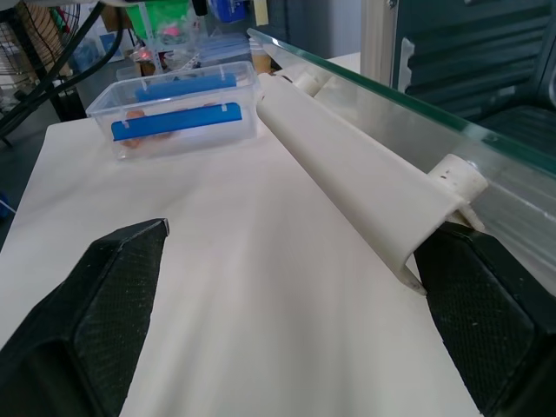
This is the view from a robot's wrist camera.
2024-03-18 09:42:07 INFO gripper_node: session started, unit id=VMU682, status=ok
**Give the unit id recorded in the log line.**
VMU682

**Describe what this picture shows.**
A white tabletop is seen between two black gripper fingers, with a long white piece held at the right finger beside a glass panel, and a clear plastic container with blue clips further back.

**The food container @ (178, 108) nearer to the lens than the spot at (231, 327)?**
nope

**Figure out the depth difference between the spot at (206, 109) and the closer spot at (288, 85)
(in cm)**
23.3 centimetres

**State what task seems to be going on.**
The gripper seems to be handling a long white piece at the glass panel's edge, perhaps attaching or removing it.

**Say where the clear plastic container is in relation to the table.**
The clear plastic container is on the white table, toward its far end.

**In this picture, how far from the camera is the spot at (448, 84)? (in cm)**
27.1 centimetres

